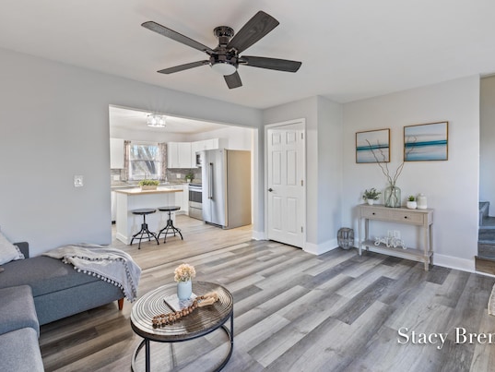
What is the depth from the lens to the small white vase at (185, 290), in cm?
180.1
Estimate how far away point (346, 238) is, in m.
4.270
